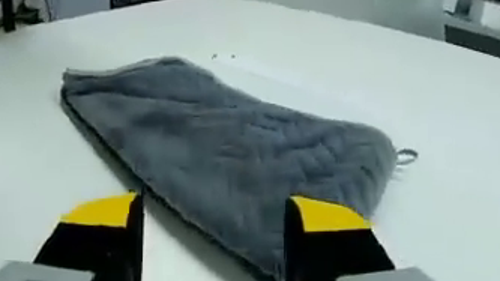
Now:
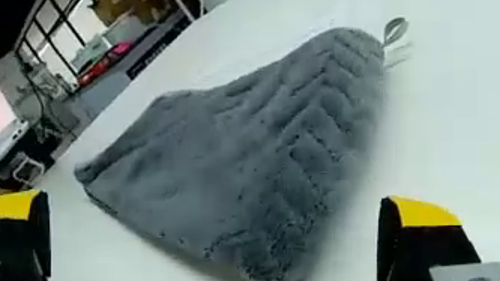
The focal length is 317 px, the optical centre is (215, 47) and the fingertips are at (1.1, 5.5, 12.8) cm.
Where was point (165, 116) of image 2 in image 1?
[183, 85]
